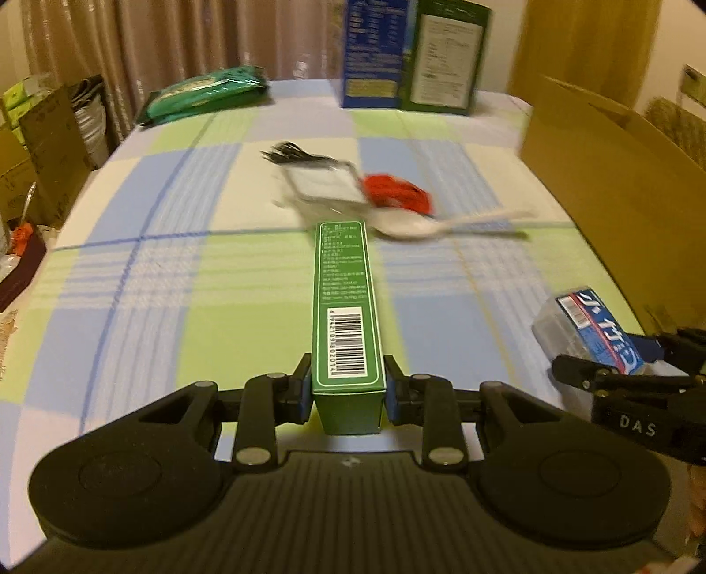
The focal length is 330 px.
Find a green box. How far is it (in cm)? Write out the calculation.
Location: (347, 355)
Edges: (312, 329), (377, 326)
Span in the image = sqrt((377 - 312)^2 + (329 - 326)^2) = 65 px
Real span: about 2.9 cm
Distance = focal length * real span / span in the image = 330 * 2.9 / 65 = 14.7 cm
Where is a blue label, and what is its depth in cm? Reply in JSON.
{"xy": [606, 341], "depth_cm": 17.0}
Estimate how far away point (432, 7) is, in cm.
33.3
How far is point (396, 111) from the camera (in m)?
0.466
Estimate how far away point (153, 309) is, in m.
0.218
